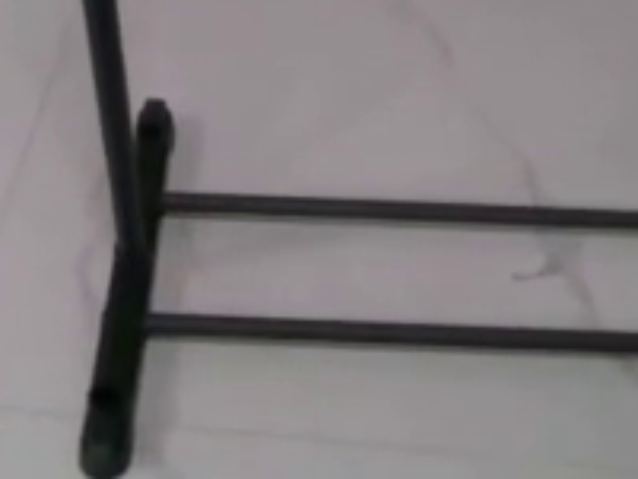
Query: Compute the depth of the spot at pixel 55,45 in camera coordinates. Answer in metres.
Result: 1.153 metres.
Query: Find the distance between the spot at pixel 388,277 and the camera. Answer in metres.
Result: 0.979 metres.
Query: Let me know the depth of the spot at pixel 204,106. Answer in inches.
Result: 43.6 inches.
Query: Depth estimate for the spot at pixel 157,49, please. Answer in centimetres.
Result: 116.1 centimetres.
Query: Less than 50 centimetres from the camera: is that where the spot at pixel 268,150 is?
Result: No.
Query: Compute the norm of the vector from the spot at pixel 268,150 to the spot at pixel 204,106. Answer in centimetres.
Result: 9.4 centimetres.
